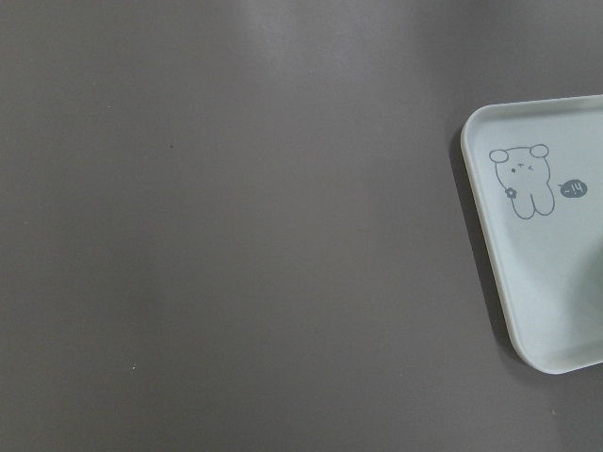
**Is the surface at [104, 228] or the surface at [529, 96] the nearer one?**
The surface at [104, 228]

